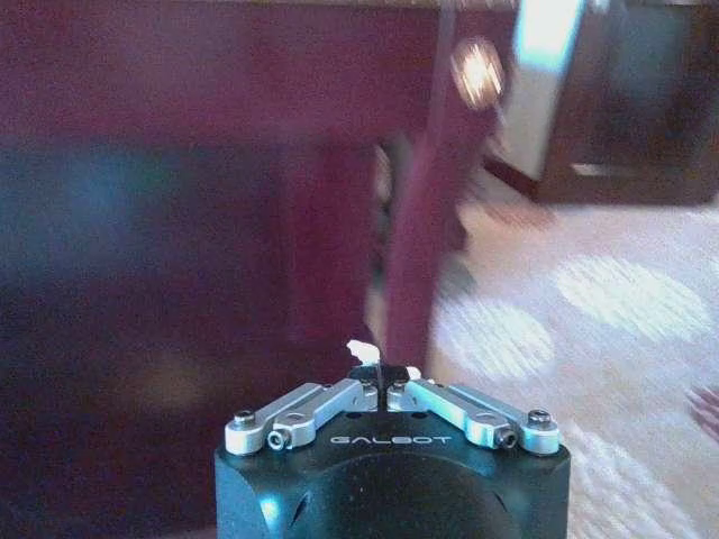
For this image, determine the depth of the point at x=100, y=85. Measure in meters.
0.32

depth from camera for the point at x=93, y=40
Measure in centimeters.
31

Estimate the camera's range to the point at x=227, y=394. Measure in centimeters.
89

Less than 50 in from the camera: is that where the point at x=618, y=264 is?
No

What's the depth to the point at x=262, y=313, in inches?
38

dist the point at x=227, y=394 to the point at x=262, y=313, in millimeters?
184

